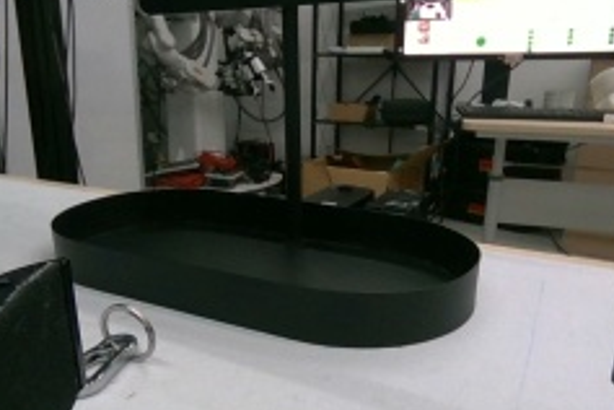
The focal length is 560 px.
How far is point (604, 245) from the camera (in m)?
2.27
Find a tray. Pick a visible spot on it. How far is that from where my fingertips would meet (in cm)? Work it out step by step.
Where the fingertips would meet: at (331, 299), depth ≈ 11.2 cm
Tray: at (312, 273), depth ≈ 38.4 cm
Forward = object depth - fingertip depth = 38.4 - 11.2 = 27.2 cm
Right of the fingertips ≈ 0.9 cm
Down from the fingertips ≈ 0.3 cm
Total distance = sqrt(forward^2 + right^2 + down^2) = sqrt(27.2^2 + 0.9^2 + 0.3^2) = 27.2 cm
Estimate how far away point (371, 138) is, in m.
3.41
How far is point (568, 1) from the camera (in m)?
1.52
